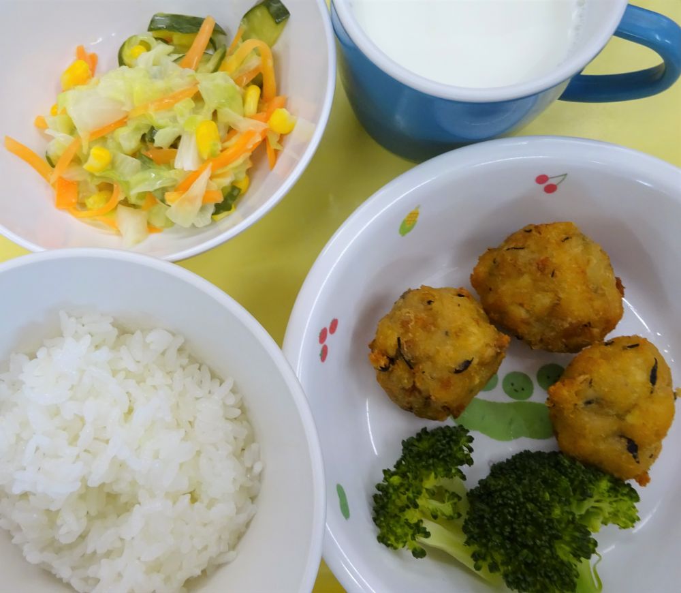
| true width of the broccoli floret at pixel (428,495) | 0.03 m |
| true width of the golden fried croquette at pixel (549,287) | 0.04 m |
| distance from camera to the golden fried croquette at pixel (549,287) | 0.27 m |
